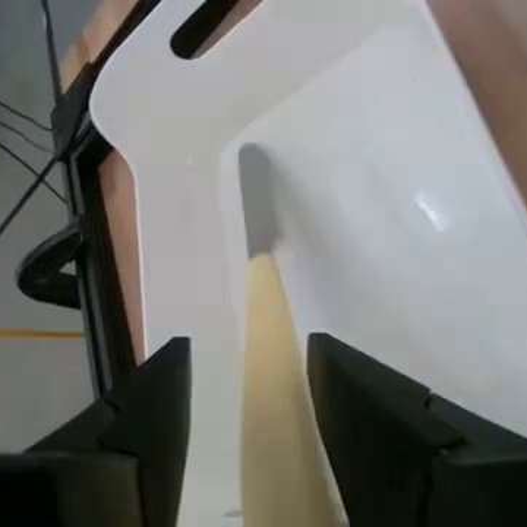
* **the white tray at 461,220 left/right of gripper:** right
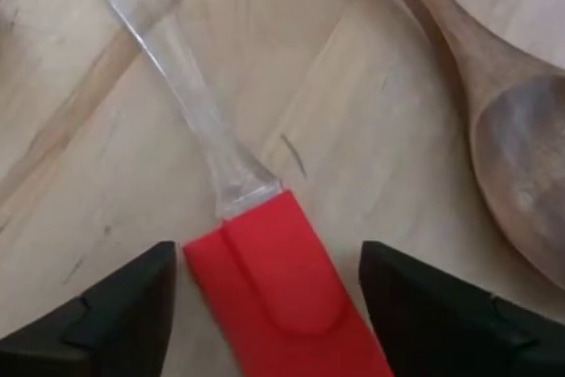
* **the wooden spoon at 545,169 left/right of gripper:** right
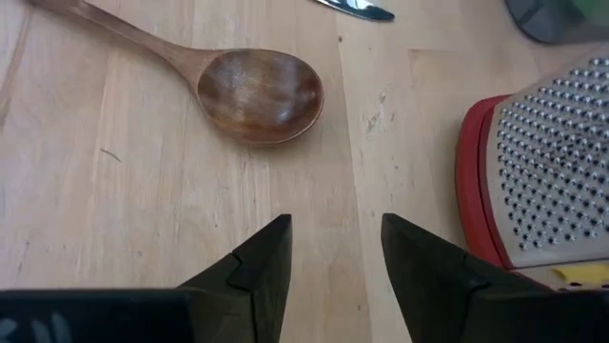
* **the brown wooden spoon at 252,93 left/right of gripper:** left
